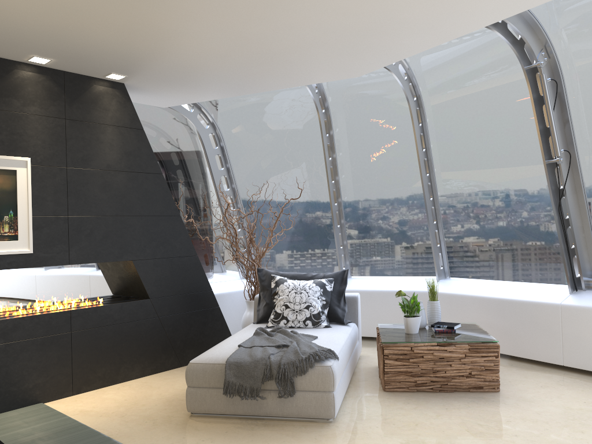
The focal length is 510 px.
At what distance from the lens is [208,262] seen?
271 inches

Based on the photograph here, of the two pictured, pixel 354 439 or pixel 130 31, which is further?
pixel 130 31

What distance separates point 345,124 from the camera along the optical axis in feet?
21.0

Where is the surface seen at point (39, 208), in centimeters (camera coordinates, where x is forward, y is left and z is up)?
(439, 220, 11)

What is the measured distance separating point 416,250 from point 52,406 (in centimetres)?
438

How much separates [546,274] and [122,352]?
4.37 metres

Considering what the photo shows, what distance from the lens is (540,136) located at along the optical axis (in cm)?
466

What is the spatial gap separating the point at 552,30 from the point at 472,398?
3209 mm

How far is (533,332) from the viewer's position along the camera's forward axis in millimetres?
4993

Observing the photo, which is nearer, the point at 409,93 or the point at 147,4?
the point at 147,4

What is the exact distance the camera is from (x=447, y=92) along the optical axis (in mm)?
5612

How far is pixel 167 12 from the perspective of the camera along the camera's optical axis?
11.4 ft

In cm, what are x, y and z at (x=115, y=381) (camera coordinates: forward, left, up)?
(485, 170, -151)

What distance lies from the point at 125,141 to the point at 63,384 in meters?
2.30

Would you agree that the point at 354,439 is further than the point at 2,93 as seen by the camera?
No

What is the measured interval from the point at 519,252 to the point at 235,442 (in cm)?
373

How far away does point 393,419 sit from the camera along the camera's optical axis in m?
3.72

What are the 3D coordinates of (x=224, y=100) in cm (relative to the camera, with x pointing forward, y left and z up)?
(664, 92, 158)

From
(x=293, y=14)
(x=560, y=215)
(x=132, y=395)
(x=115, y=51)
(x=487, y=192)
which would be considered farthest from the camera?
(x=487, y=192)

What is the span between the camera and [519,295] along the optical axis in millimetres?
5206

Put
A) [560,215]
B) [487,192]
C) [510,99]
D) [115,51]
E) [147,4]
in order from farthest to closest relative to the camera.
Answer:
[487,192] → [510,99] → [560,215] → [115,51] → [147,4]

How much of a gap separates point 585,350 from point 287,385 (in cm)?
281

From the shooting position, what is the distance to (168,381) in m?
4.90
